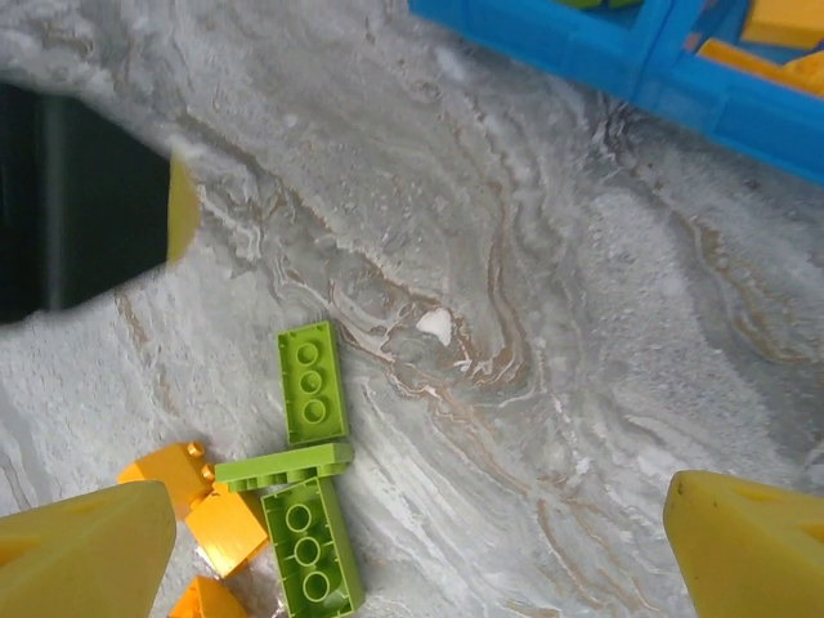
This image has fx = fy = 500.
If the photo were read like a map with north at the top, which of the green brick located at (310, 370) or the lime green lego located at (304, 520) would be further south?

the lime green lego

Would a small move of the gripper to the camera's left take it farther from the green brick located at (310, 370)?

no

